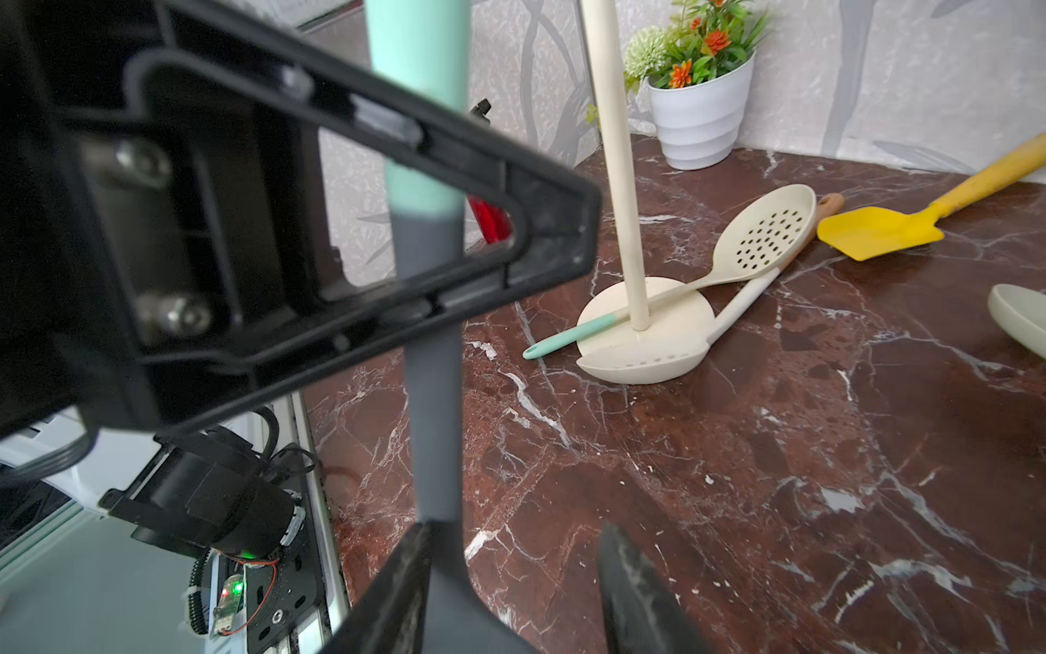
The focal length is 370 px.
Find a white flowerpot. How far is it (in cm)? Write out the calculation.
Position in the image: (699, 114)
Opposite edges: (702, 83), (721, 160)
Size in pixels = √((721 - 702)² + (160 - 83)²) = 79 px
Real size ≈ 11.0 cm
Distance from the camera = focal length · real size / size in pixels = 370 · 11.0 / 79 = 51.5 cm
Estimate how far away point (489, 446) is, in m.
0.37
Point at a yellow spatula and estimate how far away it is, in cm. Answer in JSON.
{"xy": [866, 232], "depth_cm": 35.6}
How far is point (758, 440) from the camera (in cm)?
28.8
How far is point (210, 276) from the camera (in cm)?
6.1
